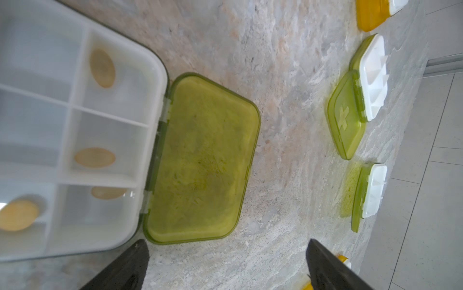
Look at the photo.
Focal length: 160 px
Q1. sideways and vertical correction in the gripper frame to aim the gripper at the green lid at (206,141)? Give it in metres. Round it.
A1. 0.01 to the left, 0.04 up

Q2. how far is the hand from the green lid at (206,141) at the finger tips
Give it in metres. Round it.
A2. 0.06

